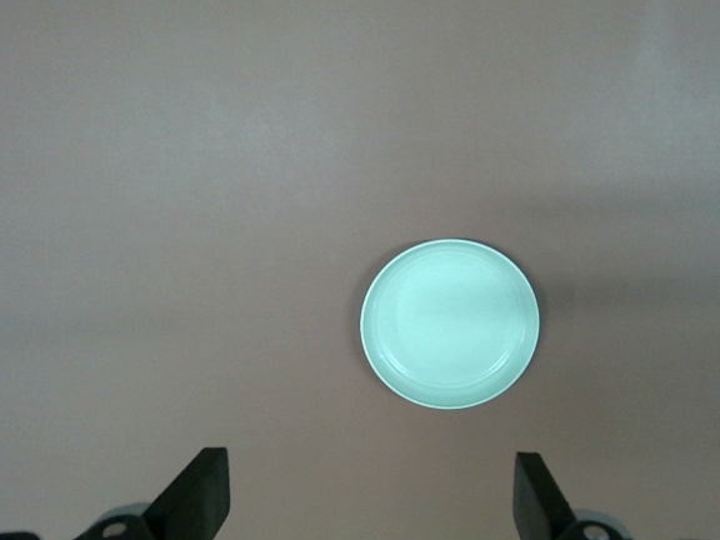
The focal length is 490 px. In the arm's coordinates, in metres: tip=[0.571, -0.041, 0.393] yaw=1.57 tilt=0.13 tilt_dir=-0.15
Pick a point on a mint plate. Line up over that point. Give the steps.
Mint plate: pixel (451, 323)
Spot straight below the gripper: (401, 274)
Offset right in the picture ≈ 0.057 m
Offset up in the picture ≈ -0.059 m
Picture right, in the arm's axes = (cos(yaw), sin(yaw)) = (cos(1.57), sin(1.57)) = (0.001, 1.000)
Picture up, in the arm's axes = (-sin(yaw), cos(yaw)) = (-1.000, 0.001)
Move = offset right × picture right + offset up × picture up = 0.057 × (0.001, 1.000) + (-0.059) × (-1.000, 0.001) = (0.059, 0.057) m
Target = tip + move = (0.571, -0.041) + (0.059, 0.057) = (0.630, 0.016) m
Distance to move = √(0.059² + 0.057²) = 0.082 m
Already lined up (within 0.02 m)? 0.082 ≥ 0.02, so no
